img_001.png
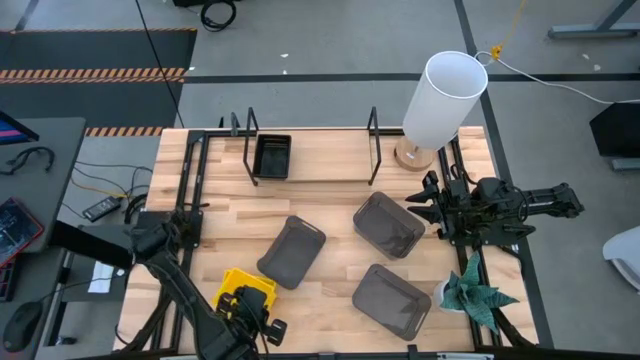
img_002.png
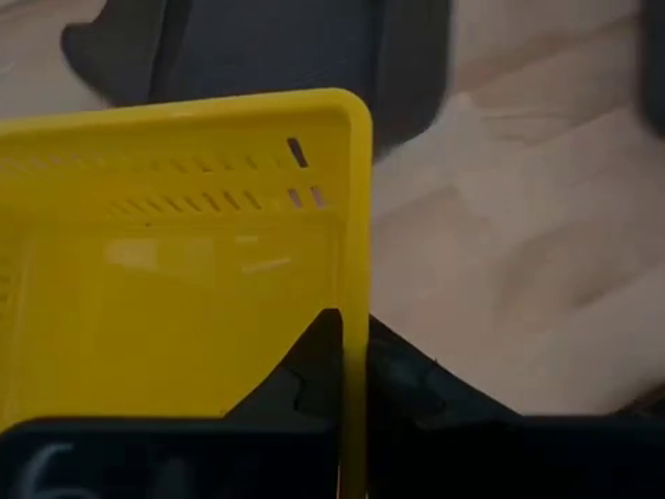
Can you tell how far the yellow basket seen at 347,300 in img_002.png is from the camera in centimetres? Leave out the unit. 8.7
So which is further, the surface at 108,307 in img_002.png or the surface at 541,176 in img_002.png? surface at 541,176 in img_002.png
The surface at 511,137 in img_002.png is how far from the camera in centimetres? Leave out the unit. 28.4
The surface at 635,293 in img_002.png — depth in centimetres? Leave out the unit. 28.8
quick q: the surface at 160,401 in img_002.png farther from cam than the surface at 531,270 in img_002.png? nope
